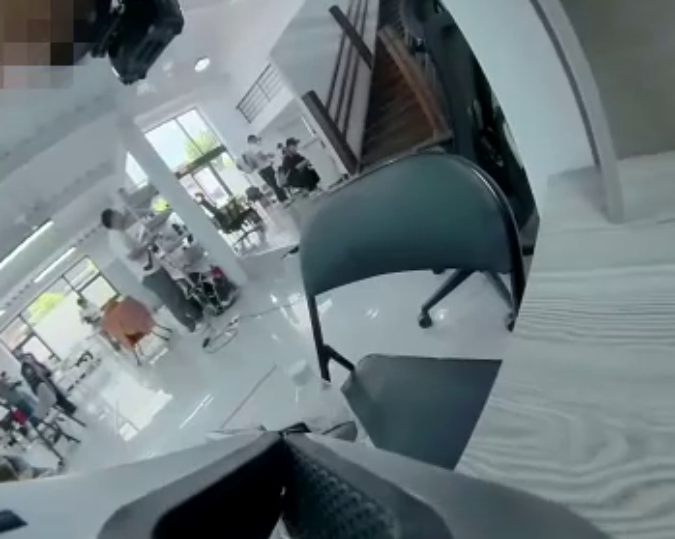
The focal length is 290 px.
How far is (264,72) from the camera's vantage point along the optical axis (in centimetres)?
352.8

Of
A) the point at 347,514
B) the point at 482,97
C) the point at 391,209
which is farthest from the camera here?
the point at 482,97

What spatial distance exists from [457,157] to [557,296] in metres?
0.28

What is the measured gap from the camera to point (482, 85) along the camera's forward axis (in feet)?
2.72

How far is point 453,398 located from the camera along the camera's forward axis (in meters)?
0.49

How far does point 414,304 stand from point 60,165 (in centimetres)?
387.7

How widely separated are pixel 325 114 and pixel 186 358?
3.50 meters

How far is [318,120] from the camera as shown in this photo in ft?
12.31

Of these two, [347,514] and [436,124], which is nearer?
[347,514]

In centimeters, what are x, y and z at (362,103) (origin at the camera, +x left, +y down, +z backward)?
(-44.6, -255.8, -422.6)

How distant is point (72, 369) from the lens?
281.3cm

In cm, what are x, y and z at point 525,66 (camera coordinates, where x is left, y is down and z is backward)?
(-20.1, -20.9, -25.3)

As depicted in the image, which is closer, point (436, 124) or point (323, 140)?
point (436, 124)

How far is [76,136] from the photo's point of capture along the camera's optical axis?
2199 mm

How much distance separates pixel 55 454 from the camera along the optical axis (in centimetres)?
194.6

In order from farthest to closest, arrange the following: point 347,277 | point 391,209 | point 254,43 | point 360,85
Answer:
point 360,85 > point 254,43 > point 347,277 > point 391,209

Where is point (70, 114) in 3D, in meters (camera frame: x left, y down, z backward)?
(2.691, -1.697, -2.077)

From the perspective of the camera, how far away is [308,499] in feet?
0.26

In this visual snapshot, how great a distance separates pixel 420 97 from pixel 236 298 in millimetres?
3021

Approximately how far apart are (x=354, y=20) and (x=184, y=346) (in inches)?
223.78

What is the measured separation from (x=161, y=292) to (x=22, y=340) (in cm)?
242.0

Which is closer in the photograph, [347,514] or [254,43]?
[347,514]

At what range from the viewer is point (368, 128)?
4129 millimetres
